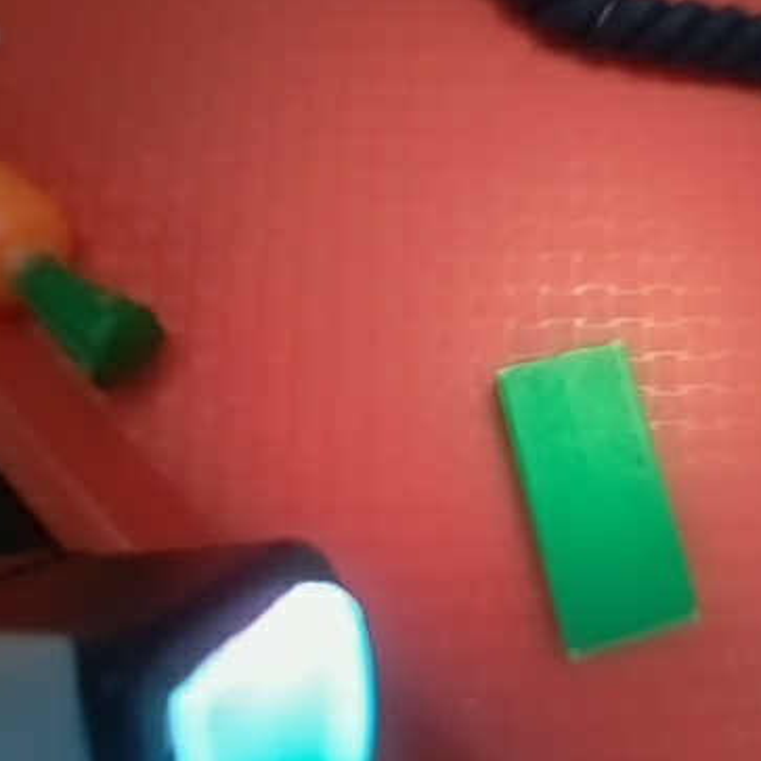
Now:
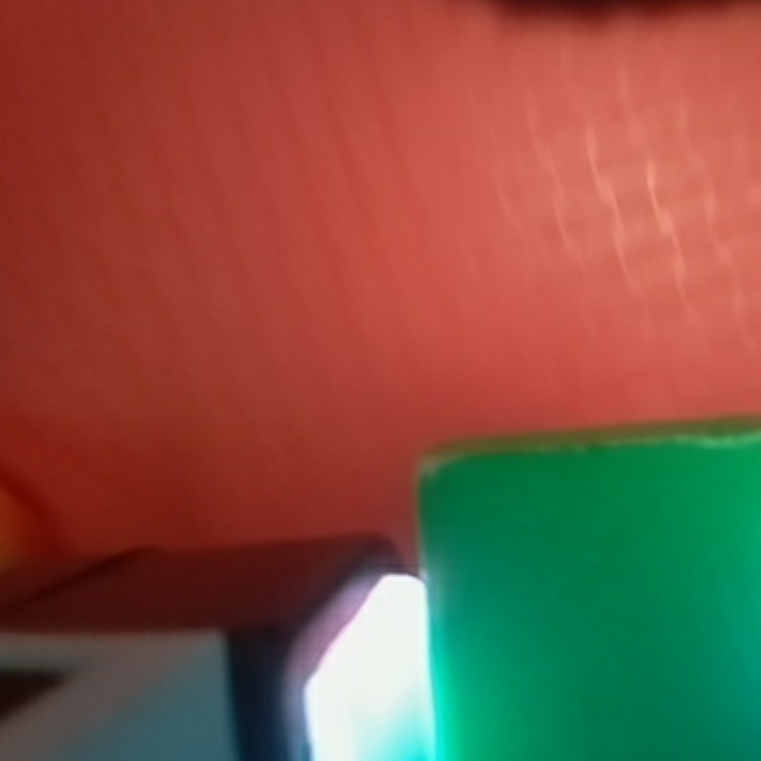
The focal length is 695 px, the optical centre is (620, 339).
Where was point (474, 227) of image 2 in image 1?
[475, 166]
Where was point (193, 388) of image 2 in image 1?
[237, 214]
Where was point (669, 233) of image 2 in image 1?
[604, 208]
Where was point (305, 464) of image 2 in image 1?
[299, 289]
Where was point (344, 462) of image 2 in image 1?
[329, 296]
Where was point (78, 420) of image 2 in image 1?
[139, 212]
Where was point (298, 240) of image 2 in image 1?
[351, 139]
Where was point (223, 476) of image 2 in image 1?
[234, 281]
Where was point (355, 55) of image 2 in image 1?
[430, 39]
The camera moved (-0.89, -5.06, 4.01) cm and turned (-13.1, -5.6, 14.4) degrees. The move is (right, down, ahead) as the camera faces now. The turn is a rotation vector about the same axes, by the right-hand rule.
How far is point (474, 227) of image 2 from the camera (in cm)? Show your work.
Same point in image 1: (475, 166)
Lens distortion: small
Corrected for the turn = (475, 166) rotated by (13.1, 5.6, -14.4) degrees = (474, 28)
Disparity in y = 28 − 227 = -199 px
Pixels from centre = 28 − 339 = -311 px
Depth = (focal length × move down − pixels from centre × move ahead) / disparity = (695 × (-5.06) − (-311) × 4.01) / (-199) = (-3516.7 − (-1247.11)) / (-199) = -2269.59 / (-199) = 11.4 cm
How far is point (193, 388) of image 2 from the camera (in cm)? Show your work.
Same point in image 1: (237, 214)
Lens distortion: too large to triangulate
Depth by eye ≈ 11.3 cm
